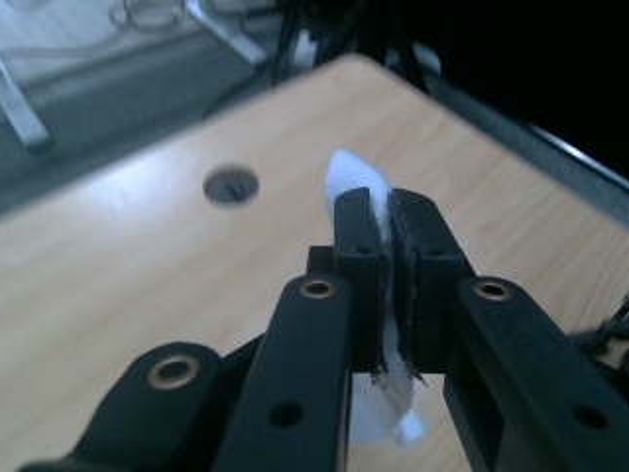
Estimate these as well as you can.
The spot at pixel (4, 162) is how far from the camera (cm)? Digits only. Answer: 143.5
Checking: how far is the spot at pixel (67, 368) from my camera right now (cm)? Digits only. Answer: 29.3
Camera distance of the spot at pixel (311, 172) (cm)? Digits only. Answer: 41.1
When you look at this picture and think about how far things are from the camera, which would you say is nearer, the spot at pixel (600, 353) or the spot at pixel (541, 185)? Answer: spot at pixel (600, 353)
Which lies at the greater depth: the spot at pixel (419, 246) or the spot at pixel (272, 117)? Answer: spot at pixel (272, 117)
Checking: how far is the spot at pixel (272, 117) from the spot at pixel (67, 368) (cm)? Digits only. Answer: 29.3
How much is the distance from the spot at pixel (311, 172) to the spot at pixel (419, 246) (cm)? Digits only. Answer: 33.4
